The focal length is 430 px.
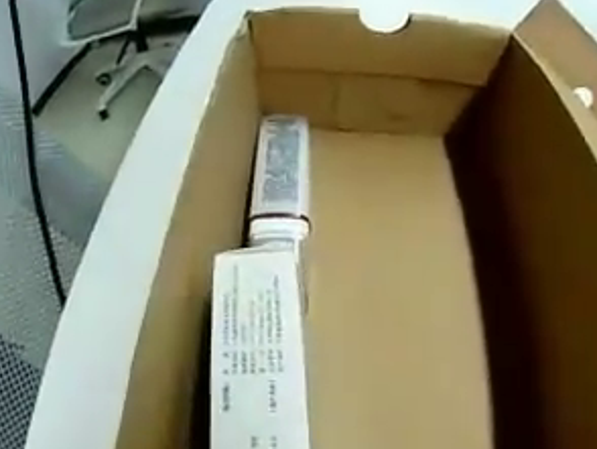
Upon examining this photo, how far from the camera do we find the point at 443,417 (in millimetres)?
162

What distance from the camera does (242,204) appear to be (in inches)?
8.06

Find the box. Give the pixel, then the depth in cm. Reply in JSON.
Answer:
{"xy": [585, 289], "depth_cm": 13.9}

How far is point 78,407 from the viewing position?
0.548 feet

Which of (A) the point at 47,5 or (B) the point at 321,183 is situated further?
(A) the point at 47,5

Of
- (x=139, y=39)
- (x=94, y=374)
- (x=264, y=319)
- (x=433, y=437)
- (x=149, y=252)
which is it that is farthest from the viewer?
(x=139, y=39)

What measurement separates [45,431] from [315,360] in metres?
0.134

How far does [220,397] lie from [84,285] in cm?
14.0

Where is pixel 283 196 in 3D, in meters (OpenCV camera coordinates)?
(-0.007, -0.014, 0.204)

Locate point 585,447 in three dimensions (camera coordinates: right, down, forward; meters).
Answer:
(0.107, 0.072, 0.114)

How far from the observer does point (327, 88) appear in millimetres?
252

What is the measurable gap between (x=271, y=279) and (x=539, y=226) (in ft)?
0.431

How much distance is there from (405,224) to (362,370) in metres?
0.087

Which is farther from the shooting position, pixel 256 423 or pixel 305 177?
pixel 305 177

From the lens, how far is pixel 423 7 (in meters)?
0.450

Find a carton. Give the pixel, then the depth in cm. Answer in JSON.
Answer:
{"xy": [260, 431], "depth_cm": 10.4}

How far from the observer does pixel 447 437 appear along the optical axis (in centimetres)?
15.6

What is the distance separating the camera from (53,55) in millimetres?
1808

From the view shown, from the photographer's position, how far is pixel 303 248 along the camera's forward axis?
193mm
